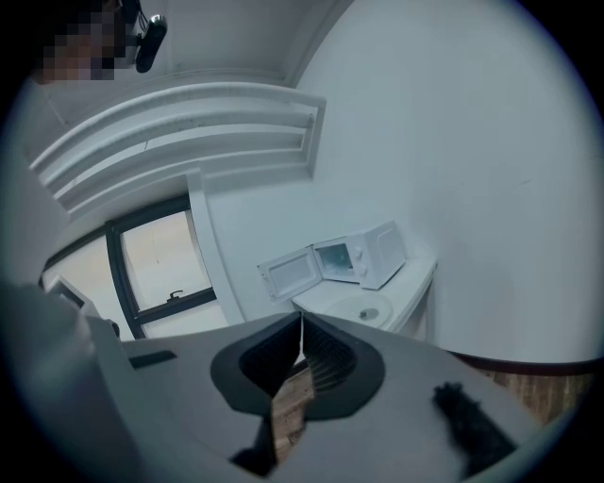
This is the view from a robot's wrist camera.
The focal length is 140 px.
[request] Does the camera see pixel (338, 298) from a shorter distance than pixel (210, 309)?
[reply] Yep.
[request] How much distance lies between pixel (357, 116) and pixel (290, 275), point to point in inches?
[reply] 41.8in.
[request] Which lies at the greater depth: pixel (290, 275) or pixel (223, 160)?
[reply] Pixel (223, 160).
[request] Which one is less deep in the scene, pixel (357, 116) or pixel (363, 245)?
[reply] Pixel (363, 245).
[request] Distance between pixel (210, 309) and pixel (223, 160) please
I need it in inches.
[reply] 47.3in.
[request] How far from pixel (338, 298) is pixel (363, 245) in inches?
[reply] 10.5in.
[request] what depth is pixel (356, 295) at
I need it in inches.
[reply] 22.6in.
